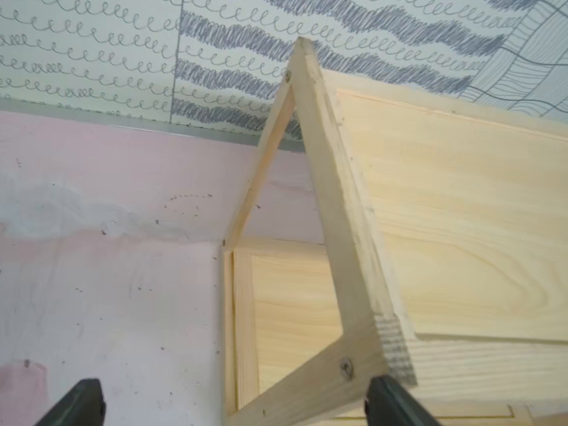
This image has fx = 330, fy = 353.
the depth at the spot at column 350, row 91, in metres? 0.209 metres or so.
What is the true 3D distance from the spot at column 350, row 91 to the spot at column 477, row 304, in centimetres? About 12.5 centimetres apart.
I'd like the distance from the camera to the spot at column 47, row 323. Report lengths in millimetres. 263 millimetres, roughly.
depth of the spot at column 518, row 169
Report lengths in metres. Close to 0.233 metres.
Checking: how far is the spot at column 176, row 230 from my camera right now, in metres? The depth is 0.359 metres.
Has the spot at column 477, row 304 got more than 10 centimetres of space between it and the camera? Yes.
